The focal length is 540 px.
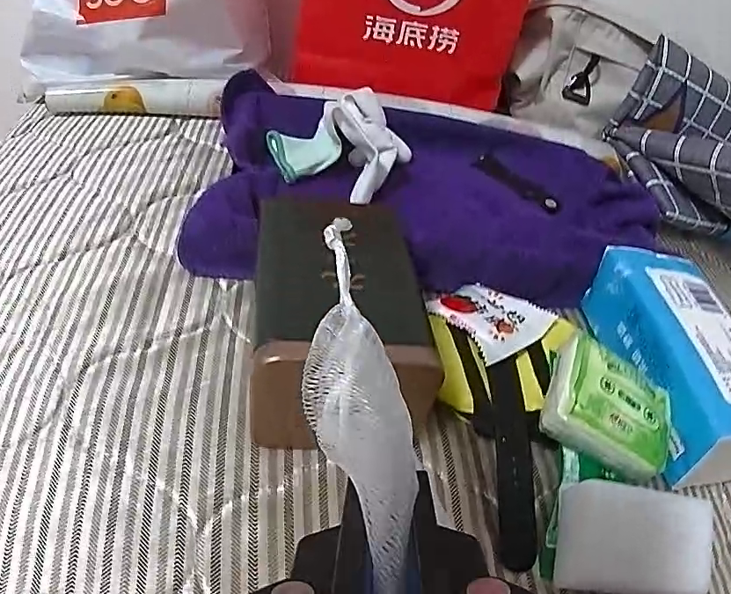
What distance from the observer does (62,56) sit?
1.411ft

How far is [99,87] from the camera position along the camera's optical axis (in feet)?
1.46

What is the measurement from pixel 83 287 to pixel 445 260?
0.23 meters

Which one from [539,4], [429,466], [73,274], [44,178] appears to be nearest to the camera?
[429,466]

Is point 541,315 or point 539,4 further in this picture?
point 539,4

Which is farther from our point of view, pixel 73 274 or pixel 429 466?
pixel 73 274

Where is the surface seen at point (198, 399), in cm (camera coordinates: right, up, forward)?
(-8.4, -5.0, 26.0)

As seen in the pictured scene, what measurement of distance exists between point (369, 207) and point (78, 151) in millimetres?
286

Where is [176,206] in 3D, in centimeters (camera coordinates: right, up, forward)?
(-13.8, 6.8, 37.7)

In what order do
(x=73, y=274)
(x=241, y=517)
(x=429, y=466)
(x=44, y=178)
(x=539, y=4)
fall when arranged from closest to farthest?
(x=241, y=517) < (x=429, y=466) < (x=73, y=274) < (x=44, y=178) < (x=539, y=4)

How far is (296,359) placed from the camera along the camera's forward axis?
0.21 meters

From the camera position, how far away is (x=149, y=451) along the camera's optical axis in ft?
0.77

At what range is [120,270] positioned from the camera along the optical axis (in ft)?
1.04

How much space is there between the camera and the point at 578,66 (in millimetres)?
549

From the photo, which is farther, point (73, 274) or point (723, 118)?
point (723, 118)

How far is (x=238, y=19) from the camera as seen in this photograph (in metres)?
0.46

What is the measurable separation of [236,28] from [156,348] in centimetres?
34.0

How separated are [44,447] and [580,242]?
14.25 inches

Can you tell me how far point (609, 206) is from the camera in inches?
17.61

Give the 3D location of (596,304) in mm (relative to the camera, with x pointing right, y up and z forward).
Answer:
(160, -3, 352)

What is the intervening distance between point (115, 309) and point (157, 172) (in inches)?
6.13

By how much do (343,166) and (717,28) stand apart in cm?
63.9

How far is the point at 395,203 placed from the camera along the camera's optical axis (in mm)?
415
